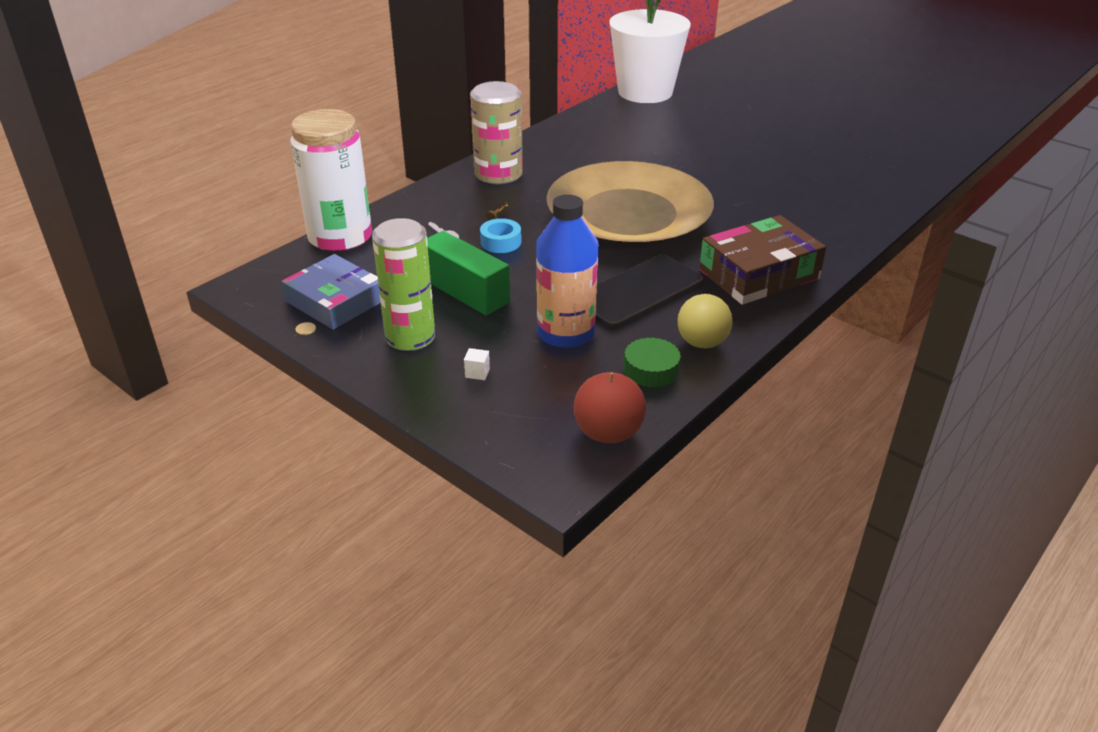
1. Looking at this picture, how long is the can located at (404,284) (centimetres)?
14.0
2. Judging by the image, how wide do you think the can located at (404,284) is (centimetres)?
5.1
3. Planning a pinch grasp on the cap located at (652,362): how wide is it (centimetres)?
5.6
